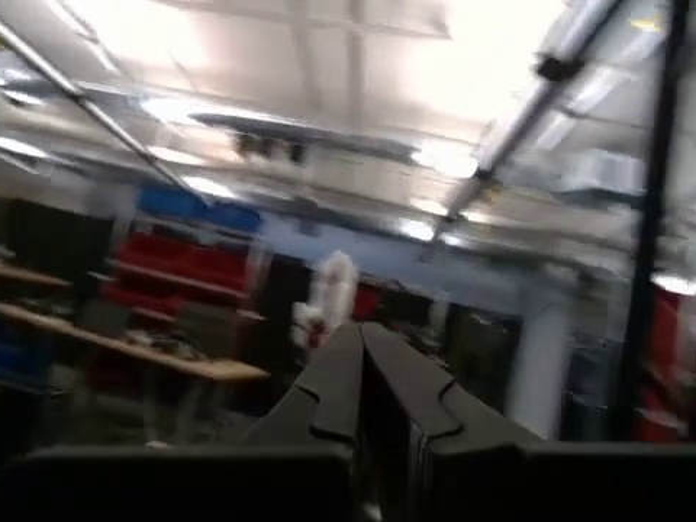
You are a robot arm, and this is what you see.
(1) Length of the straight line joining the surface at x=367, y=160 and the surface at x=586, y=137, in m?
Solution: roughly 1.97 m
(2) What's the camera depth reading for the surface at x=456, y=300, in m?
Solution: roughly 4.65 m
(3) Hey, which is nearer the camera, the surface at x=189, y=311 or the surface at x=311, y=218?
Solution: the surface at x=189, y=311
(4) how far away is the surface at x=567, y=39 from the camera in this shot
Use m.
Solution: roughly 2.37 m
(5) Tell me which of the surface at x=367, y=160 and the surface at x=586, y=137 is more distant from the lens.
Solution: the surface at x=367, y=160
(6) If I'm looking through this camera, how far away is the surface at x=287, y=335, in m?
Solution: roughly 3.81 m
(7) distance the surface at x=287, y=335 and the surface at x=456, y=300
Use m.
Solution: roughly 1.76 m
